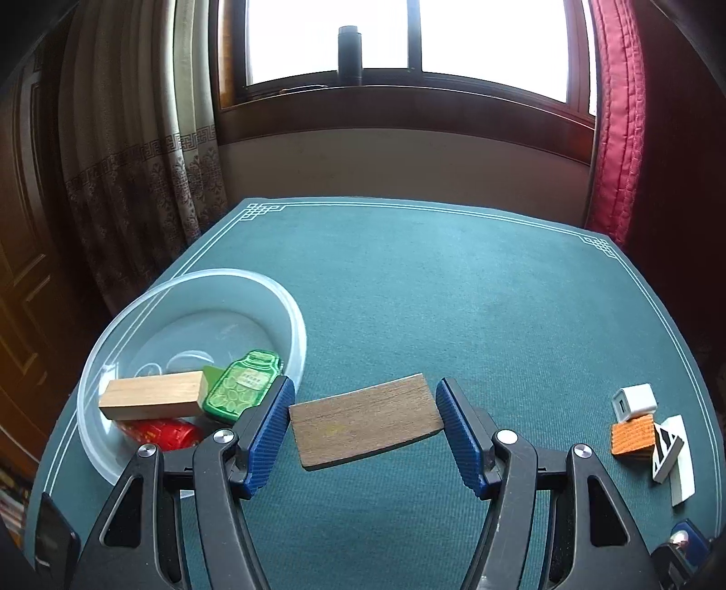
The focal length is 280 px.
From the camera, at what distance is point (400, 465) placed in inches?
6.01

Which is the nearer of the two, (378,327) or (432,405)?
(432,405)

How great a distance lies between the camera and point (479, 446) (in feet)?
0.228

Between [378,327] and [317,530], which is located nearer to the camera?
[317,530]

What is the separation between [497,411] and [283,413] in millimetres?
153

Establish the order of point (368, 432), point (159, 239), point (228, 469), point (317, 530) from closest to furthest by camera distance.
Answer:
point (228, 469) < point (368, 432) < point (317, 530) < point (159, 239)

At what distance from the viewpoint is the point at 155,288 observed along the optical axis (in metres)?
0.236

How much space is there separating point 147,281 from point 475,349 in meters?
0.955

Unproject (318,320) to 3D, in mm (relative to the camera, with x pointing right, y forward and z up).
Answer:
(-40, 251, -12)

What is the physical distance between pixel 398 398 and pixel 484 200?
0.682 m

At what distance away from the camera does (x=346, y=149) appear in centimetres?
62.2

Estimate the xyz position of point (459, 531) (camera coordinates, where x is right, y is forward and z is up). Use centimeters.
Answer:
(5.7, 11.6, -13.1)

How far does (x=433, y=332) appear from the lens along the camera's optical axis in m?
0.236

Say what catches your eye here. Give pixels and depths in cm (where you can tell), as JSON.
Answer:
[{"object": "clear bowl", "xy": [290, 317]}, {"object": "green felt table", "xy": [408, 295], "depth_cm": 27.4}, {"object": "wooden slab", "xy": [365, 424], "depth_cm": 10.1}]

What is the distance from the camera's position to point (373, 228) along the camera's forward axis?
15.11 inches

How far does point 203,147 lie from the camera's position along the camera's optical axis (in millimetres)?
600

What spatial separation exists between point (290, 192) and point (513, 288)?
64.6cm

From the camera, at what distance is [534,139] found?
1.662 feet
